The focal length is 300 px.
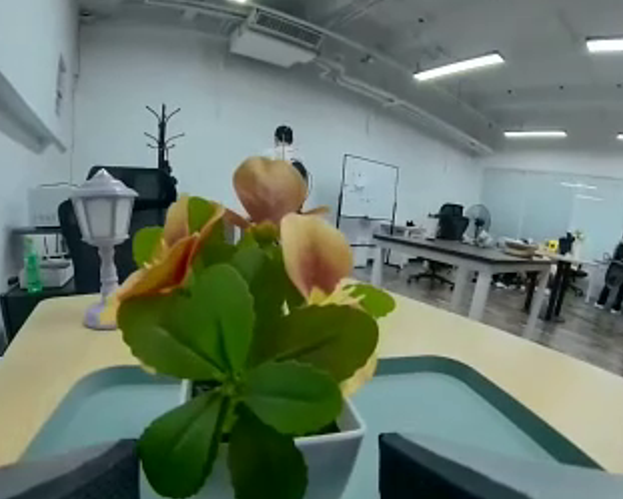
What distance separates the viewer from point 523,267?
5.282 feet

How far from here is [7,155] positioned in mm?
1337

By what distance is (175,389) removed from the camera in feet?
0.686

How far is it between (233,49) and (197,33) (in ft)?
1.700

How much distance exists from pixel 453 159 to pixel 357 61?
3575 millimetres

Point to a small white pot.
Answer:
[329,477]

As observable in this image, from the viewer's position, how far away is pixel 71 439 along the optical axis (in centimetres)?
13.4

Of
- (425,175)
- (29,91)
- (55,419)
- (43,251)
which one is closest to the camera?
(55,419)

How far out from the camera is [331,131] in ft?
15.872

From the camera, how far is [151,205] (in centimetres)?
111.1

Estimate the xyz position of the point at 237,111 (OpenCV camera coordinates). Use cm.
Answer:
(-95.1, -189.3, 392.7)

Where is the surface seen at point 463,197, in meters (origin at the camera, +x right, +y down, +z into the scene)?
(3.751, -1.332, 7.350)

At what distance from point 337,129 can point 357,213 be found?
4.618 feet

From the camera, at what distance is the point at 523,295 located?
14.250ft

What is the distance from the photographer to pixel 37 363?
20.7 centimetres

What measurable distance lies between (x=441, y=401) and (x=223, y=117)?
4254 mm

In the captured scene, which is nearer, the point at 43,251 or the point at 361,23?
the point at 43,251
